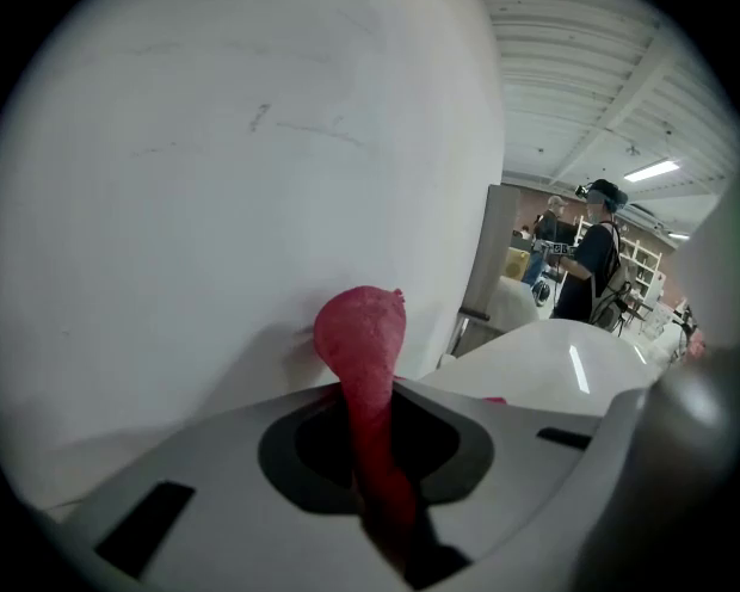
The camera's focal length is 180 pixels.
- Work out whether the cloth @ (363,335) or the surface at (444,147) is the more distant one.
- the surface at (444,147)
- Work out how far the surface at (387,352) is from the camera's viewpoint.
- around 89mm
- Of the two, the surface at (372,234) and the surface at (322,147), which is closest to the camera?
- the surface at (322,147)
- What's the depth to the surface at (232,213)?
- around 60mm
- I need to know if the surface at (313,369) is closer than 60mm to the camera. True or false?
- false
